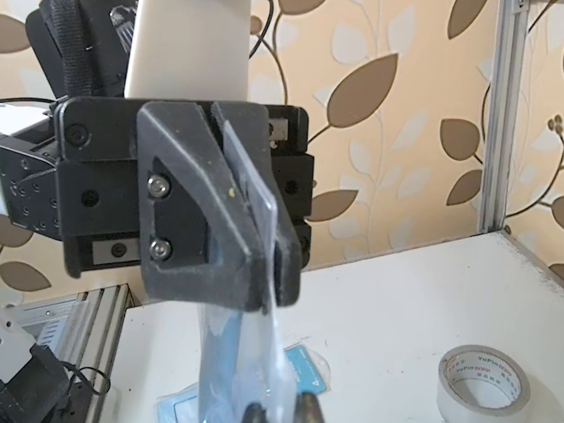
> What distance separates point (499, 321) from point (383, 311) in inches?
6.5 in.
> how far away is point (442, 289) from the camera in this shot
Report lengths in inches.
28.2 in.
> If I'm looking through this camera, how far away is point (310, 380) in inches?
23.2 in.
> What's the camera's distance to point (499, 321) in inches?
25.3 in.
